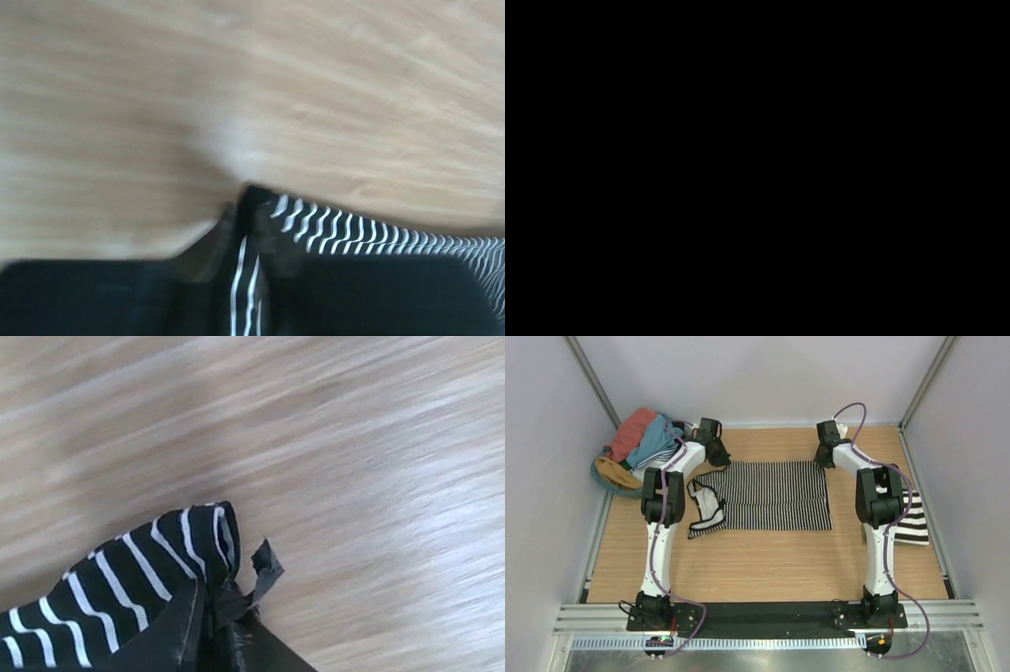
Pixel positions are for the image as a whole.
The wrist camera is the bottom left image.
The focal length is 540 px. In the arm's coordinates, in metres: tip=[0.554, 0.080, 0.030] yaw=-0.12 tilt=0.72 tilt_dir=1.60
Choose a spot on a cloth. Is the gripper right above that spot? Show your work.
Cloth: at (149, 571)
Going straight down, the gripper lands at: (209, 593)
Gap right in the image ≈ -0.018 m
Gap up in the image ≈ 0.006 m
Image right, in the arm's axes = (cos(yaw), sin(yaw)) = (cos(-0.12), sin(-0.12)) = (0.993, -0.120)
Image up, in the arm's axes = (-sin(yaw), cos(yaw)) = (0.120, 0.993)
Move = gap right · image right + gap up · image up = -0.018 · (0.993, -0.120) + 0.006 · (0.120, 0.993) = (-0.017, 0.008) m
Target = tip + move = (0.554, 0.080) + (-0.017, 0.008) = (0.537, 0.088) m
Distance to move = √((-0.017)² + 0.008²) = 0.019 m
Lined up (within 0.02 m)? 0.019 < 0.02, so yes
